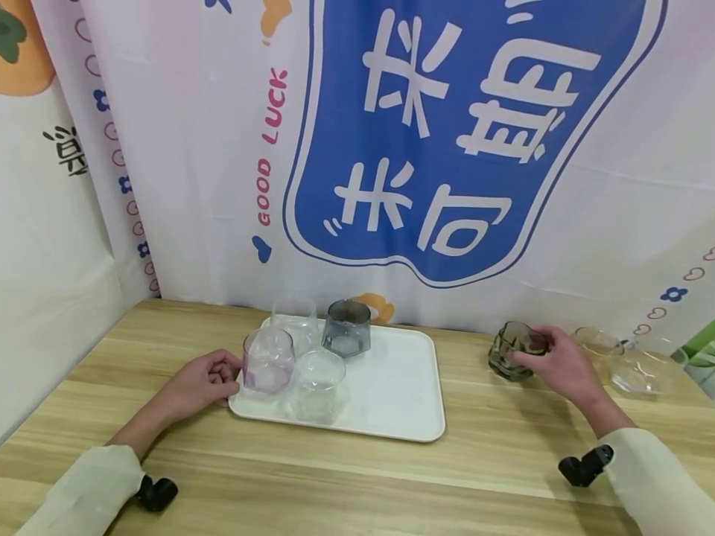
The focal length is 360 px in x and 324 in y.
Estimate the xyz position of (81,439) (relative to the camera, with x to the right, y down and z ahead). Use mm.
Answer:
(-346, 240, 433)

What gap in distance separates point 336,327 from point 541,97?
423 mm

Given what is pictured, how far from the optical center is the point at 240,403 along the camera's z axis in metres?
0.497

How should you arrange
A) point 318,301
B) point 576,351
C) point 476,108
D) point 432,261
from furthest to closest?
point 318,301
point 432,261
point 576,351
point 476,108

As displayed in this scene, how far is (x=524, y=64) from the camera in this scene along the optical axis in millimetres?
376

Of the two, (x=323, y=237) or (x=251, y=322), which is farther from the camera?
(x=251, y=322)

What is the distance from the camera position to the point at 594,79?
1.396ft

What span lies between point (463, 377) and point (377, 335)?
0.158 m

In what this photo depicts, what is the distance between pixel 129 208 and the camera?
58.0 cm

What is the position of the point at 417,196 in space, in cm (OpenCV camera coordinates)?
(8.8, -11.7, 52.8)

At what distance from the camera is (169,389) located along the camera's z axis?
17.56 inches

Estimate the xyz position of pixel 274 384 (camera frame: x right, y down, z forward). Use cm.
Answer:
(-12.2, 19.1, 52.0)

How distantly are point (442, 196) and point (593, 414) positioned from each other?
34.8cm

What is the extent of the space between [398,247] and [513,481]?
1.253ft

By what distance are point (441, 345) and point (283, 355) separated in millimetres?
273

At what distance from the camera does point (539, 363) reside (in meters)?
0.518

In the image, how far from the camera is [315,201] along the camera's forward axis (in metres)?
0.529

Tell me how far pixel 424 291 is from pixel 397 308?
0.209 ft

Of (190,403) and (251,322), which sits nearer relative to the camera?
(190,403)

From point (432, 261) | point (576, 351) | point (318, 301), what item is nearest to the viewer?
point (576, 351)

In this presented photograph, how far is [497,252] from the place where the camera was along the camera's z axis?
587 millimetres

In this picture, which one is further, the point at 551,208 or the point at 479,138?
the point at 551,208

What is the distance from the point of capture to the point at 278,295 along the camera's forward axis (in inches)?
25.73
